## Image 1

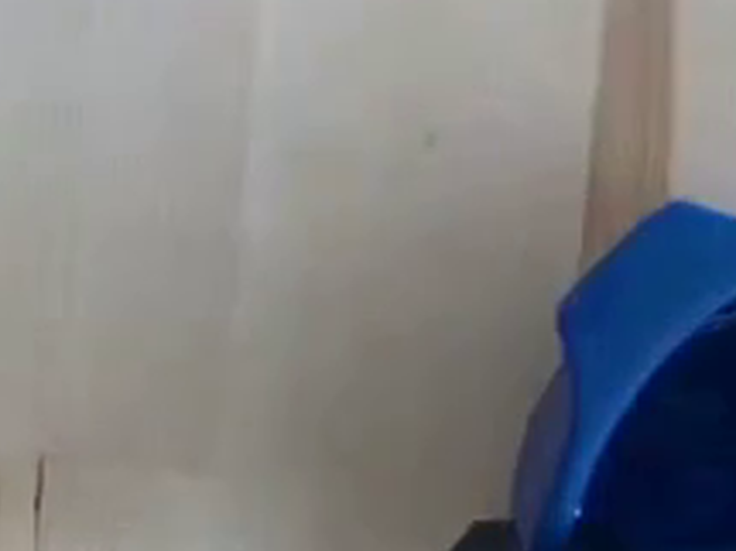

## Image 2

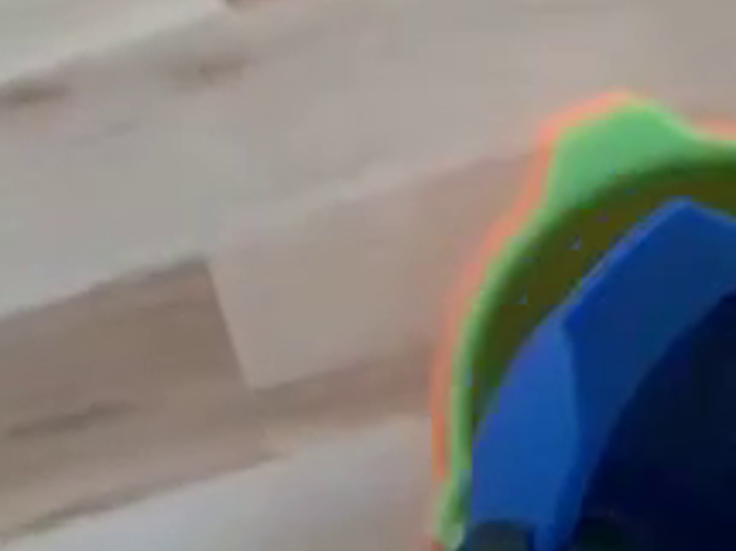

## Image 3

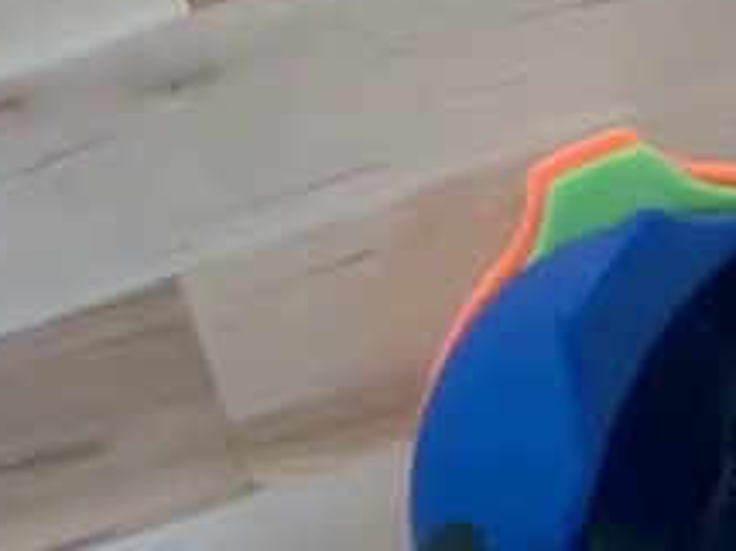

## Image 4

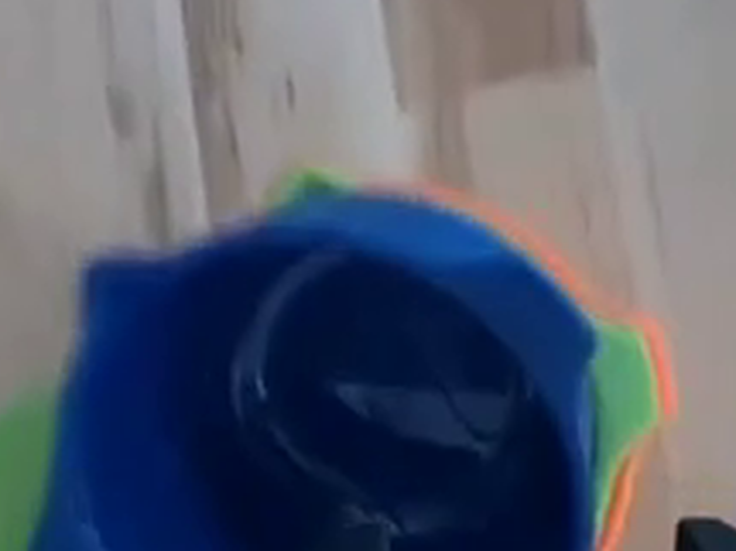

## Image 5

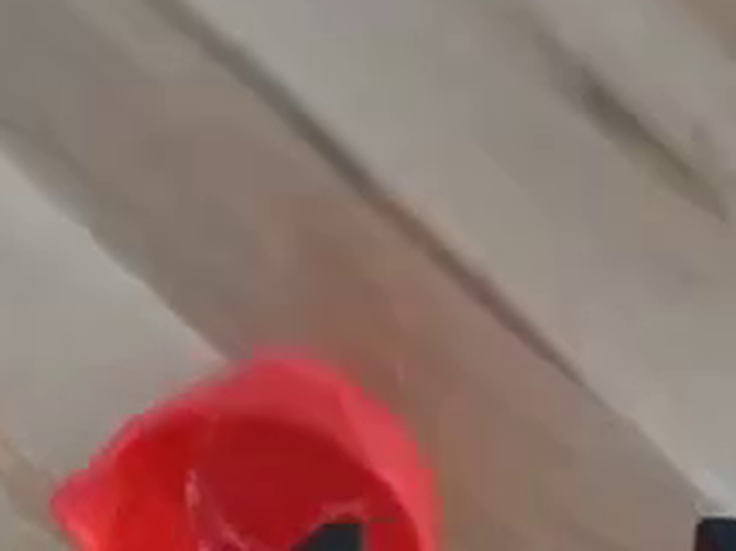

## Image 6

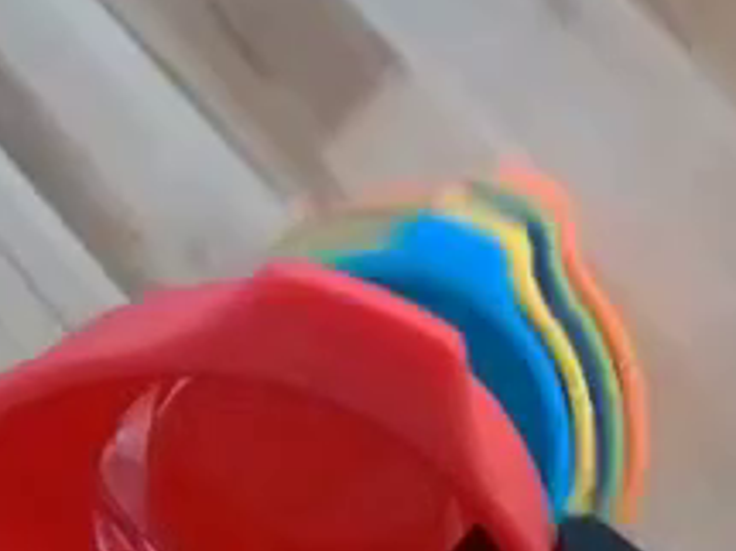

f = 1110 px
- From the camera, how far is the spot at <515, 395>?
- 7.0 inches
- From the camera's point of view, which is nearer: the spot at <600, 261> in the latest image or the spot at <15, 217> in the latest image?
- The spot at <600, 261> in the latest image
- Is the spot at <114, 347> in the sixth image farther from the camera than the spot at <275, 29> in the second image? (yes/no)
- No
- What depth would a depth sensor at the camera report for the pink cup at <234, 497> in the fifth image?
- 7.7 inches
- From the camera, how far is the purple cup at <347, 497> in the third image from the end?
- 7.5 inches
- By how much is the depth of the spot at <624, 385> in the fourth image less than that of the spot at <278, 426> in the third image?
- 1.5 inches
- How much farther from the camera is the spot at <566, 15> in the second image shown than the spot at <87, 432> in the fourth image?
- 2.4 inches
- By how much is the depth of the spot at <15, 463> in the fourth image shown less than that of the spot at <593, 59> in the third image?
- 1.1 inches
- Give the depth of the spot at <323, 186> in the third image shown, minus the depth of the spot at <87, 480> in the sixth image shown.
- 3.7 inches
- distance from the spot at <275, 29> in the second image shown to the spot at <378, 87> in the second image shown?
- 0.9 inches
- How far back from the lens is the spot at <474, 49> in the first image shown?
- 5.7 inches
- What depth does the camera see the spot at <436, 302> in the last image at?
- 7.1 inches
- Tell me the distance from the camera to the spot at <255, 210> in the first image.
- 5.7 inches
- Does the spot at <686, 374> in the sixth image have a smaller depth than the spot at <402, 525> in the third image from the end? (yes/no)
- No
